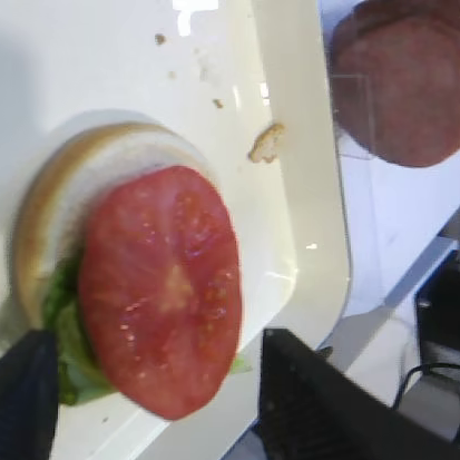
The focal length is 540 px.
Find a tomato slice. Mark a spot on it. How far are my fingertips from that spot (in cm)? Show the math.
Where the fingertips would meet: pixel (160, 367), depth: about 12.1 cm
Tomato slice: pixel (158, 277), depth: about 15.7 cm
Forward = object depth - fingertip depth = 15.7 - 12.1 = 3.6 cm
Right of the fingertips: about 0.0 cm
Down from the fingertips: about -1.7 cm
Distance = sqrt(forward^2 + right^2 + down^2) = sqrt(3.6^2 + 0.0^2 + (-1.7)^2) = 4.0 cm
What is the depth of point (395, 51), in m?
0.21
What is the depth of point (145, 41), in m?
0.18
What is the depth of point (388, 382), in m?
0.49
